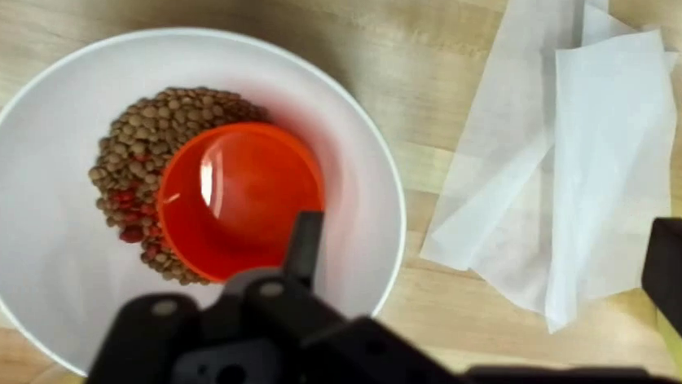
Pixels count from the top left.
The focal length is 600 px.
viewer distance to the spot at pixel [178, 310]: 109 mm
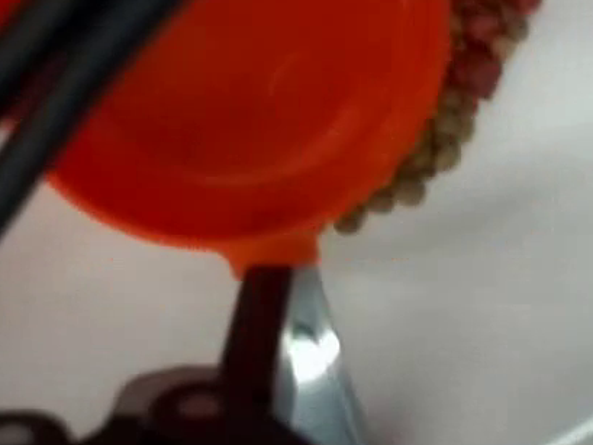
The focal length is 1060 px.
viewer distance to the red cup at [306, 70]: 198 mm
